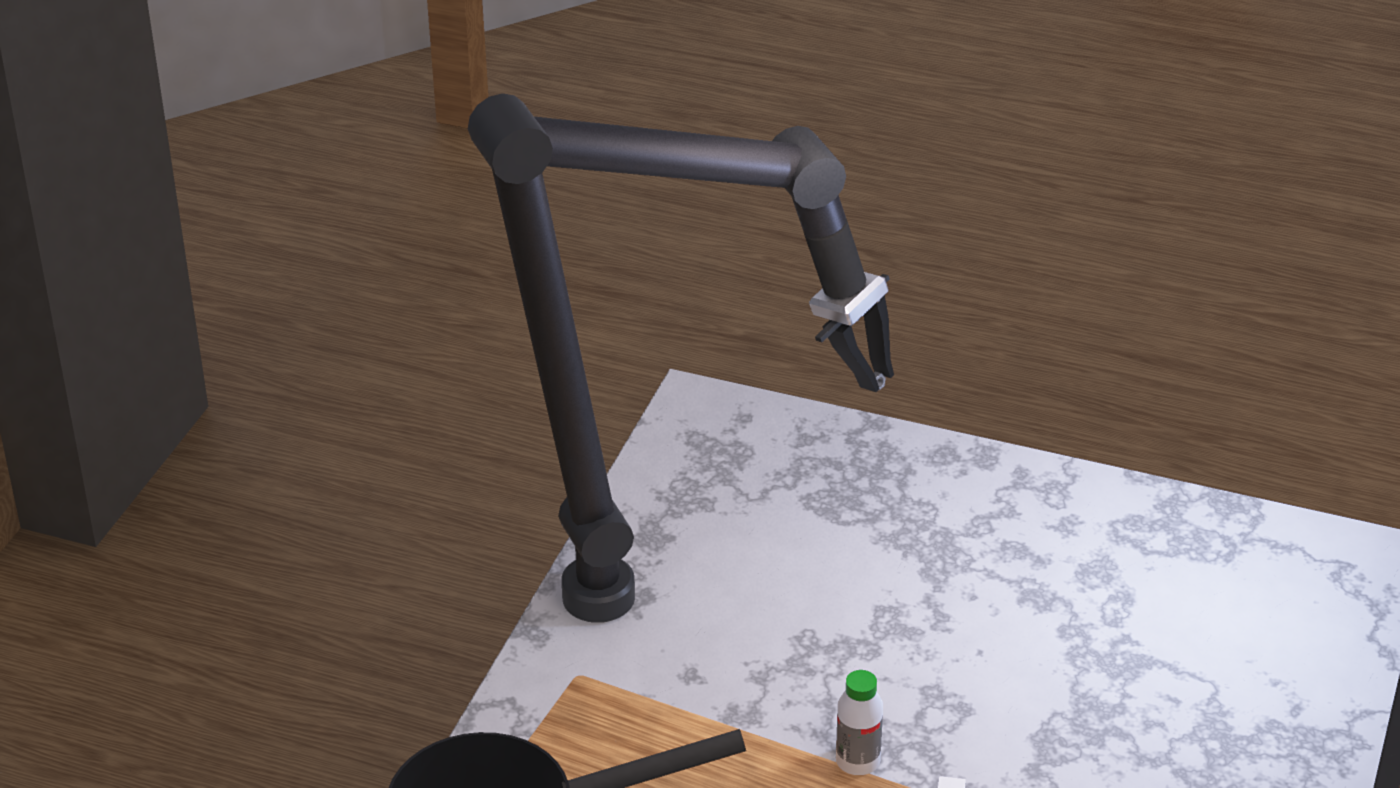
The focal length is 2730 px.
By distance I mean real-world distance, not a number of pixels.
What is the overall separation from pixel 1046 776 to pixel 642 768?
414 millimetres

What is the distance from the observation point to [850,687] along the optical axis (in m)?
2.600

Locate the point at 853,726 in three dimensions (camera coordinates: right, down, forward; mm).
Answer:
(147, 319, 2616)

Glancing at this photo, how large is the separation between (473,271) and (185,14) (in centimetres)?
75.0

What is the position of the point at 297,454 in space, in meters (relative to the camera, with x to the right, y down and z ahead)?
(-0.613, 0.092, 4.158)

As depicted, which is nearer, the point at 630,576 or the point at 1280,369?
the point at 630,576

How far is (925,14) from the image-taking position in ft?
16.947

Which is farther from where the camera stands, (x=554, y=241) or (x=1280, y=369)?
(x=1280, y=369)

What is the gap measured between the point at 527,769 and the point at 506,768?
0.023 metres

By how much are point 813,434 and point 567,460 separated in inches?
17.61

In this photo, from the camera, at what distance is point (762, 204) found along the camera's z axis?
15.337 ft

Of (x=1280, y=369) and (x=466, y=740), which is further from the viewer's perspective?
(x=1280, y=369)

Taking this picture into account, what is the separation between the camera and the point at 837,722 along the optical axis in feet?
8.653

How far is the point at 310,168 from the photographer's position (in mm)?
4768

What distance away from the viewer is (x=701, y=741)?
2.530m

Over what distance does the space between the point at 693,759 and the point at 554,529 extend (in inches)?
59.79

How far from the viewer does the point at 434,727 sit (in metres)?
3.705

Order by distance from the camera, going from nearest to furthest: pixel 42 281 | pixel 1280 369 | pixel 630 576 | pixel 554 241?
pixel 554 241, pixel 630 576, pixel 42 281, pixel 1280 369

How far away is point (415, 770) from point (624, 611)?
1.161 feet

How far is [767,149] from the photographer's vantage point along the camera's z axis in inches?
103.44

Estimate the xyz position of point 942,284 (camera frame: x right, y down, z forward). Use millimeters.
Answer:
(399, -180, 4491)

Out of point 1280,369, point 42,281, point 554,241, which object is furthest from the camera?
point 1280,369

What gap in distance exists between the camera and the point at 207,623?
12.687 ft
